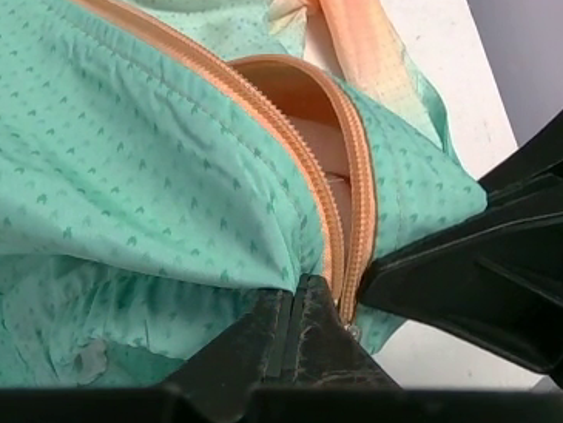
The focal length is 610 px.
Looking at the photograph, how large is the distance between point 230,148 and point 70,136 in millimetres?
47

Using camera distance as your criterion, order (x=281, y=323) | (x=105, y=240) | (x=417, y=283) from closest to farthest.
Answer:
(x=281, y=323)
(x=105, y=240)
(x=417, y=283)

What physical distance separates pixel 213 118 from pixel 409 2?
1.705 ft

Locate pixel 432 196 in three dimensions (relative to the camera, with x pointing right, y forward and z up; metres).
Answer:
(0.042, 0.165, 0.004)

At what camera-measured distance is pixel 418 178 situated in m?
0.166

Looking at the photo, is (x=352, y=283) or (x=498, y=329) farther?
(x=498, y=329)

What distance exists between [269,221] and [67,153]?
5.9cm

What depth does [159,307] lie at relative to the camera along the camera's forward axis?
0.530 ft

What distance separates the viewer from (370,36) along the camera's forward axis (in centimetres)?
51.6

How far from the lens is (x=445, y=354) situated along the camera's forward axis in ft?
1.669

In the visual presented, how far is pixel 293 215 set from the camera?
0.142 meters

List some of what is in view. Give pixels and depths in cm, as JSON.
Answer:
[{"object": "orange zipper", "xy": [363, 178], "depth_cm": 16.1}]

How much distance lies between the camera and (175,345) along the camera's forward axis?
15.7cm

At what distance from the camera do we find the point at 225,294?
0.500 feet

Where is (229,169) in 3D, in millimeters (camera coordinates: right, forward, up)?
(-12, 140, 10)

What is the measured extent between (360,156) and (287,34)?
1.031ft

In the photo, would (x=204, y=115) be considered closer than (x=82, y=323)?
Yes

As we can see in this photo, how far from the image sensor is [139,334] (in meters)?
0.161
